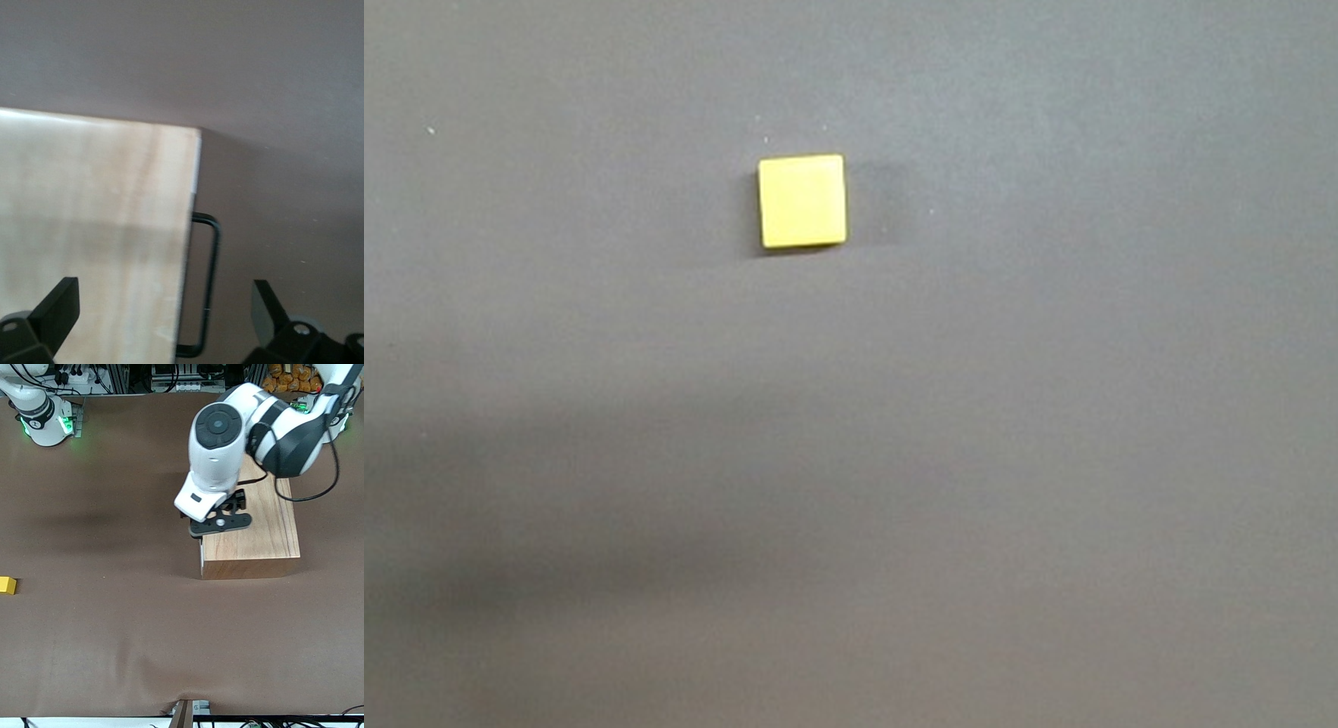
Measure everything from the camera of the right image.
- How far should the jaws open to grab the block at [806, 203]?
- Maybe 5.3 centimetres.
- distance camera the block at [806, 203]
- 55.0 centimetres, roughly.
